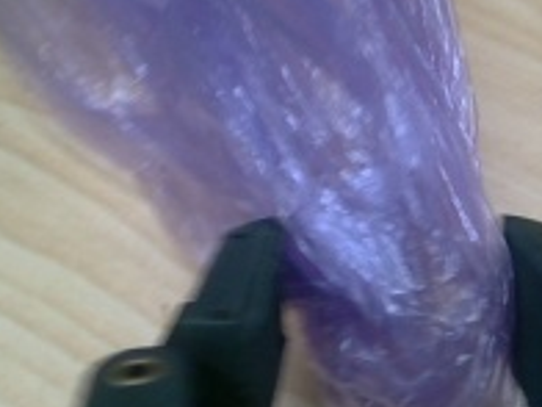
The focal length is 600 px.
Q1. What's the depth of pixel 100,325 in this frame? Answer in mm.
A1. It's 131 millimetres away.

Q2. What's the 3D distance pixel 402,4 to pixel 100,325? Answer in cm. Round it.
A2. Close to 10 centimetres.

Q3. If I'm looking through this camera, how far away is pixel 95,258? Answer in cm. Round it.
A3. The camera is 14 centimetres from pixel 95,258.

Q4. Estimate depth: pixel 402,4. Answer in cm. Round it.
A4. It's 14 centimetres away.

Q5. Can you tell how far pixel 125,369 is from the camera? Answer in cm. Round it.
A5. The camera is 7 centimetres from pixel 125,369.

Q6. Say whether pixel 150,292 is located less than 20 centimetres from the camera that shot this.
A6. yes

